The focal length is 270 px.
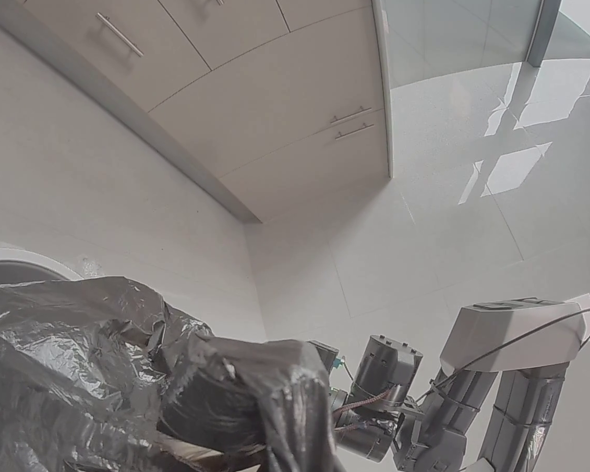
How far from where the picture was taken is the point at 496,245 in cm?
99.7

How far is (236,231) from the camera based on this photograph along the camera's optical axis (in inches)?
52.19

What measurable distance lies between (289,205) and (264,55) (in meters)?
0.736

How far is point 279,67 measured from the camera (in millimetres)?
719

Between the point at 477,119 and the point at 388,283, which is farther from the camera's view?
the point at 477,119

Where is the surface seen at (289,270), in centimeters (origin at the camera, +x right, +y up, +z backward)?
(-2.5, -16.1, -126.0)

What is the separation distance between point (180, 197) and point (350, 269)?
0.745 metres

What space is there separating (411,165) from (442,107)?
43.9 centimetres

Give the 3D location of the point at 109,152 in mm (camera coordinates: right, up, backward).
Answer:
(-506, 253, -672)

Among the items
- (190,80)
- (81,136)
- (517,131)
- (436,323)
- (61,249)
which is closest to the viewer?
(61,249)

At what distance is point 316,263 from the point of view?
1229 millimetres

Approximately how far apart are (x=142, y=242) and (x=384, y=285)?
0.909 metres

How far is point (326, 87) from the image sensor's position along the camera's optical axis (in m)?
0.808

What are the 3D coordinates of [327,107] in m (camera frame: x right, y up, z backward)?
(0.103, 0.425, -0.874)

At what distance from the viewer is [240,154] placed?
38.15 inches

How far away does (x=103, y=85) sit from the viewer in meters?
0.638

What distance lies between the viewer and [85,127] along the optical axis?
0.607m

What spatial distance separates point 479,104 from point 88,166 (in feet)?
5.718

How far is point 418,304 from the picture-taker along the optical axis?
1.018m

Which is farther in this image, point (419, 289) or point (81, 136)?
point (419, 289)

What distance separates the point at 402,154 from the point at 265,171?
69.4 centimetres

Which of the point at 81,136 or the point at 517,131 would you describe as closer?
the point at 81,136

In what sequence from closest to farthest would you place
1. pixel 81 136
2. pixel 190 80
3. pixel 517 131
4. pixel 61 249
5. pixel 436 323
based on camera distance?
pixel 61 249 < pixel 81 136 < pixel 190 80 < pixel 436 323 < pixel 517 131
